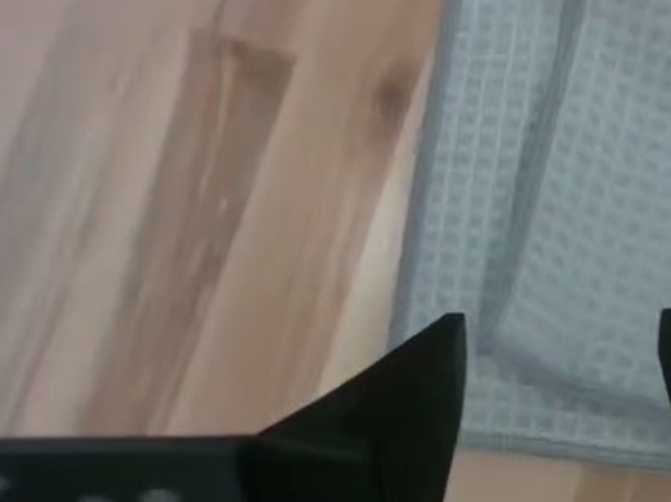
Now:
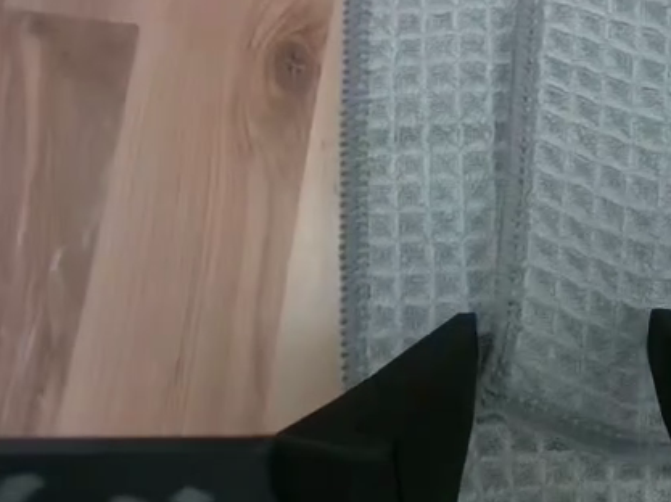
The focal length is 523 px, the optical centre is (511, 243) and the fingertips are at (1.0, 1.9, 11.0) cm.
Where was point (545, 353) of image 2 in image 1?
[527, 316]
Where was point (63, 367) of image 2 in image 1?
[216, 277]
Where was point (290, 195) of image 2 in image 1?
[376, 186]
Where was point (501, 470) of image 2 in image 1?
[485, 390]
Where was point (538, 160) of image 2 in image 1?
[542, 189]
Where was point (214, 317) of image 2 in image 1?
[316, 259]
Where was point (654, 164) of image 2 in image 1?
[622, 205]
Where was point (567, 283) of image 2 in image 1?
[550, 274]
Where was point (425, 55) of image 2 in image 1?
[482, 106]
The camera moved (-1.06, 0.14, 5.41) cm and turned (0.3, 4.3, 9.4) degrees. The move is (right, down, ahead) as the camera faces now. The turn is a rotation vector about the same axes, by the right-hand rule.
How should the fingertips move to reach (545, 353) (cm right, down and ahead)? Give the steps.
In image 1: (527, 316)
Lens distortion: small
Corrected for the turn = (527, 316) rotated by (-0.3, -4.3, -9.4) degrees = (500, 318)
Shift in x = 500 - 545 = -45 px
Pixels from centre = 500 - 511 = -11 px
Depth = (focal length · move right - pixels from centre · move ahead) / shift = (523 · (-1.06) - (-11) · 5.41) / (-45) = (-554.38 - (-59.51)) / (-45) = -494.87 / (-45) = 11.0 cm
Right of the camera = (x - centre x) · depth / focal length = (545 - 511) · 11.0 / 523 = 0.7 cm
Down from the camera = (y - centre y) · depth / focal length = (353 - 243) · 11.0 / 523 = 2.3 cm
From the fingertips = (right, down, depth) - fingertips = (0.7, 2.3, 11.0) - (1.0, 1.9, 11.0) = (-0.3, 0.4, 0.0) cm
Between the fingers? yes
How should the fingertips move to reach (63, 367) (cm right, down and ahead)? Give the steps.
In image 1: (216, 277)
Lens distortion: small
Corrected for the turn = (216, 277) rotated by (-0.3, -4.3, -9.4) degrees = (172, 335)
Shift in x = 172 - 63 = 109 px
Pixels from centre = 172 - 511 = -339 px
Depth = (focal length · move right - pixels from centre · move ahead) / shift = (523 · (-1.06) - (-339) · 5.41) / 109 = (-554.38 - (-1833.99)) / 109 = 1279.61 / 109 = 11.7 cm
Right of the camera ≈ -10.2 cm
Down from the camera ≈ 2.8 cm
From the fingertips = (right, down, depth) - fingertips = (-10.2, 2.8, 11.7) - (1.0, 1.9, 11.0) = (-11.2, 0.9, 0.7) cm
Between the fingers? no
